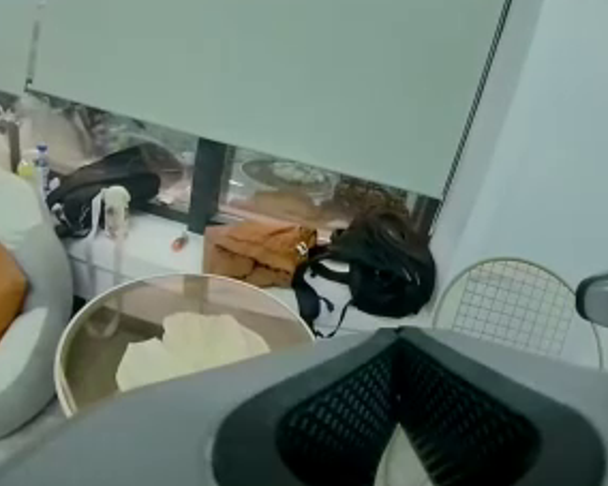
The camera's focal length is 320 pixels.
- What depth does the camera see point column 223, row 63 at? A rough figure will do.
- 101 centimetres from the camera.
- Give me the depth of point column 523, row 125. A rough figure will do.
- 77 centimetres.
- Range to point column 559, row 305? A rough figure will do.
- About 90 centimetres from the camera.
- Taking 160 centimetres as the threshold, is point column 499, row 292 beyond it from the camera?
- no
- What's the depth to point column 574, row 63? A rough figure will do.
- Depth: 66 centimetres.
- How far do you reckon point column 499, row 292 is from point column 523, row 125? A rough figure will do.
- They're about 56 centimetres apart.
